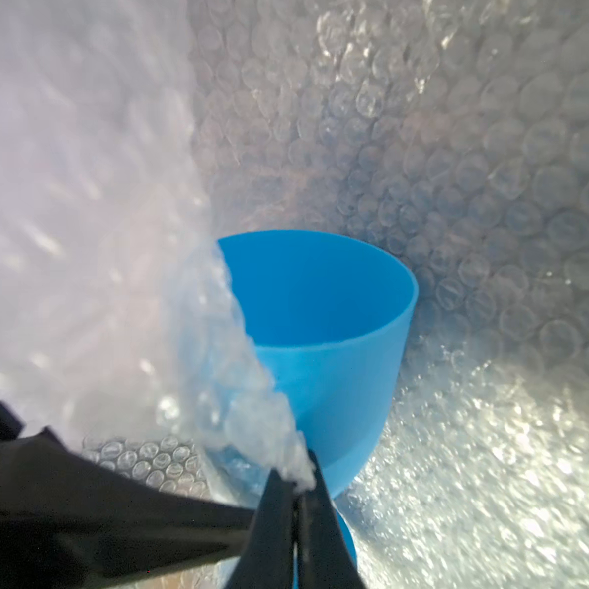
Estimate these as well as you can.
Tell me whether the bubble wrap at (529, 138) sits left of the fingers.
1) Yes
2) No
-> 2) No
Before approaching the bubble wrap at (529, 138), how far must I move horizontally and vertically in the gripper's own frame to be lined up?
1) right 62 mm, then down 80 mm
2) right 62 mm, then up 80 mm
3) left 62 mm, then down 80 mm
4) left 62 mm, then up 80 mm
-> 2) right 62 mm, then up 80 mm
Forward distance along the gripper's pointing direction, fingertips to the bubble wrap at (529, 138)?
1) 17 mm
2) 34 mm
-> 2) 34 mm
